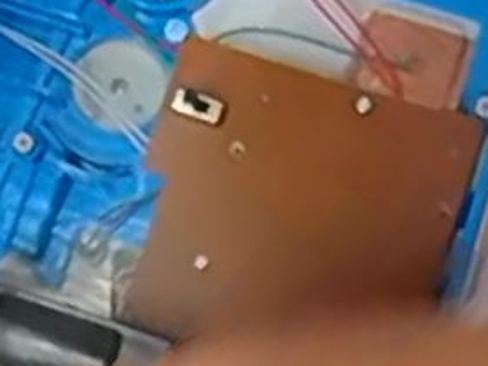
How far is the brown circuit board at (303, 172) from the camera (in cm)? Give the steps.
Opposite edges: (147, 155), (450, 242)
Real size ≈ 7.5 cm
Size in pixels = √((450 − 147)² + (242 − 155)²) = 315 px
Focal length ≈ 1300 px
Depth = focal length × real size ÷ size in pixels = 1300 × 7.5 ÷ 315 = 31.0 cm
